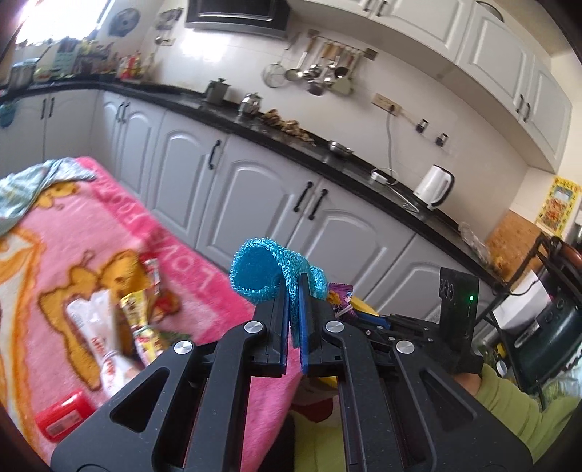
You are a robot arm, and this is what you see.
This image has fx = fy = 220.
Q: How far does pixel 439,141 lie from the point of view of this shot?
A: Somewhere near 100 centimetres.
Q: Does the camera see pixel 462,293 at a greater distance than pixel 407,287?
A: no
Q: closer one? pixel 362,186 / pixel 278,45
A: Pixel 362,186, I think.
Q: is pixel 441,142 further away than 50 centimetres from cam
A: yes
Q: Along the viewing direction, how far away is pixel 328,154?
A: It's about 98 centimetres away.
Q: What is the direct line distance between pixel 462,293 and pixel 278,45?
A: Around 153 centimetres.
